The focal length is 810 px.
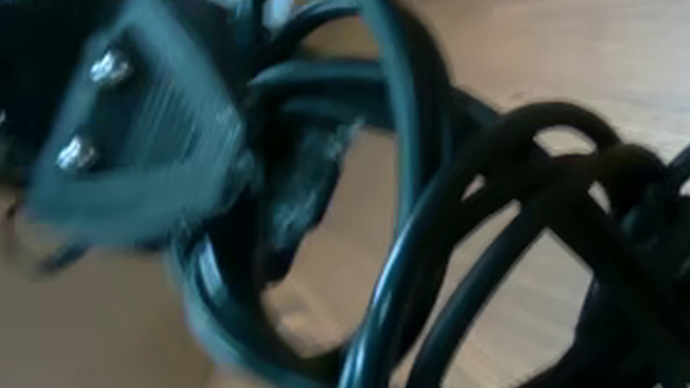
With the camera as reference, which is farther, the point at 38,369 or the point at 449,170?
the point at 38,369

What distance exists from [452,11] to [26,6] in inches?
20.13

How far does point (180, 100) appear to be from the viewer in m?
0.18

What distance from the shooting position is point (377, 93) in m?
0.15

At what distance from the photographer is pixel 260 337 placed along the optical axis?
0.512 feet

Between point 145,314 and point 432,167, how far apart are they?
797mm

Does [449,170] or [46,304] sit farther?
[46,304]

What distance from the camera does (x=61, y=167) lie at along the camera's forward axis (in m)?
0.20

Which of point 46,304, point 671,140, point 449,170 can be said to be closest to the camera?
point 449,170

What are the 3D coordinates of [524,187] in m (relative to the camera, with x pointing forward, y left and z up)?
(0.136, -0.031, 0.001)

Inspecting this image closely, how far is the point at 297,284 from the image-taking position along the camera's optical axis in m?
0.79

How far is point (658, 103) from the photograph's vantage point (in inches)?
16.99

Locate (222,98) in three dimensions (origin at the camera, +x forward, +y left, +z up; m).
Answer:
(0.163, 0.022, 0.018)

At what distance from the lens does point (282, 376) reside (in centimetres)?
15.1

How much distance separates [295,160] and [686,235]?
0.08 metres

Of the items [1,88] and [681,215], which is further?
[1,88]

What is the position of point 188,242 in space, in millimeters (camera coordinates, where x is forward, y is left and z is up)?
(168, 30, -10)

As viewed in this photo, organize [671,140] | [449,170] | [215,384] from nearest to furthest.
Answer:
[449,170], [671,140], [215,384]

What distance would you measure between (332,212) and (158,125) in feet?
1.93

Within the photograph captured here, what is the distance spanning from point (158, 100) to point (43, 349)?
2.421 feet

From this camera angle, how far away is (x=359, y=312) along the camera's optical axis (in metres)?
0.67

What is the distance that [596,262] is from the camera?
0.15 metres

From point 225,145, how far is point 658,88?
1.127ft
